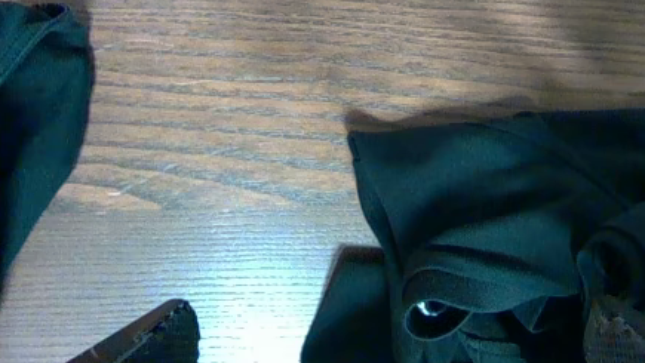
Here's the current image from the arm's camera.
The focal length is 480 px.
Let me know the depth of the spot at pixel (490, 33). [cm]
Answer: 27.3 centimeters from the camera.
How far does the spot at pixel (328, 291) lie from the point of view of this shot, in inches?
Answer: It's roughly 11.2 inches from the lens.
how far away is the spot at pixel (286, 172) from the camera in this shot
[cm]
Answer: The depth is 27.8 centimeters.
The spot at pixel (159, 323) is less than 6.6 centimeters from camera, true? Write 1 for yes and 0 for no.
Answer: 0
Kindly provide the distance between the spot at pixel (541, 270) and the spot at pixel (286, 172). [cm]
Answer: Close to 14.5 centimeters.
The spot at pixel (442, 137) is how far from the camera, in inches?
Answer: About 10.4 inches.
